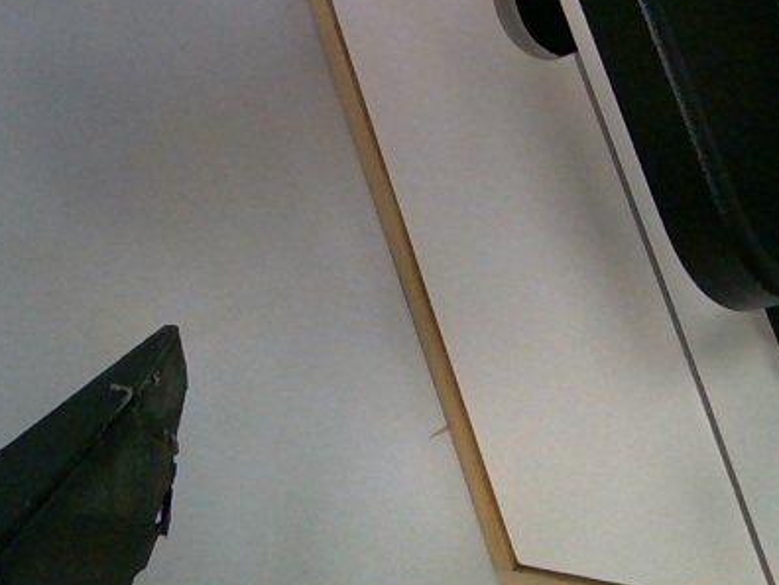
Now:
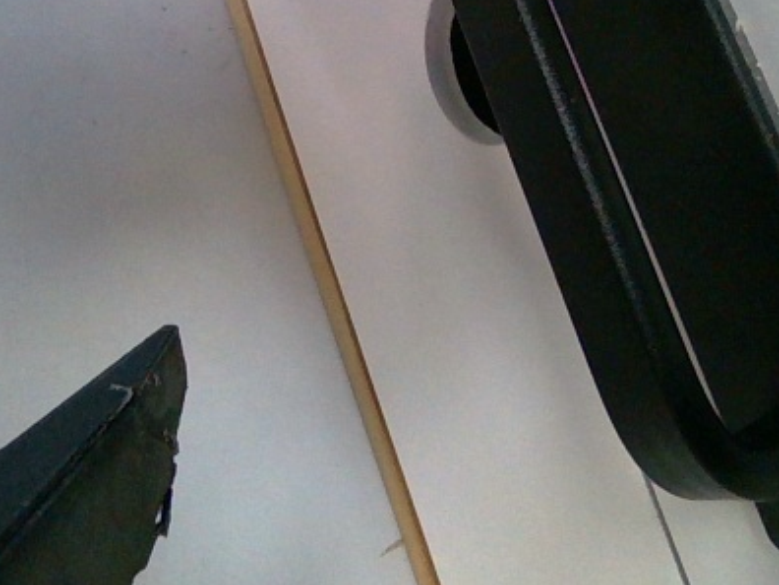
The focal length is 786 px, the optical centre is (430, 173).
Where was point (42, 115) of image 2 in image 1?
[136, 38]
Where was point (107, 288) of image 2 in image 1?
[195, 192]
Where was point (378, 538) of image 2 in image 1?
[427, 421]
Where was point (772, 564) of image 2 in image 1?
out of view
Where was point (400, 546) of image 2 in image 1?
[446, 431]
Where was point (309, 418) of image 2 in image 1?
[368, 314]
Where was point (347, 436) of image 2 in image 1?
[399, 332]
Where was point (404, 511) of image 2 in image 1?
[450, 397]
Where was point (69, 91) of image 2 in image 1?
[158, 19]
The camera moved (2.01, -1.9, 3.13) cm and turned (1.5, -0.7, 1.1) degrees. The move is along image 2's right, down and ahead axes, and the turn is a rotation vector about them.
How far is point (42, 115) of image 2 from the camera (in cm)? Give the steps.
Same point in image 1: (136, 38)
Lens distortion: small
Corrected for the turn = (136, 38) rotated by (-1.5, 0.7, -1.1) degrees = (146, 65)
Parallax in x = 146 − 42 = 104 px
Pixels from centre = 146 − 430 = -284 px
Depth = (focal length × move right − pixels from centre × move ahead) ÷ parallax = (786 × 2.01 − (-284) × 3.13) ÷ 104 = (1579.86 − (-888.92)) ÷ 104 = 2468.78 ÷ 104 = 23.7 cm
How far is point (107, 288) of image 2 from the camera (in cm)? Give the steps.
Same point in image 1: (195, 192)
Lens distortion: small
Corrected for the turn = (195, 192) rotated by (-1.5, 0.7, -1.1) degrees = (206, 217)
Parallax in x = 206 − 107 = 99 px
Pixels from centre = 206 − 430 = -224 px
Depth = (focal length × move right − pixels from centre × move ahead) ÷ parallax = (786 × 2.01 − (-224) × 3.13) ÷ 99 = (1579.86 − (-701.12)) ÷ 99 = 2280.98 ÷ 99 = 23.0 cm
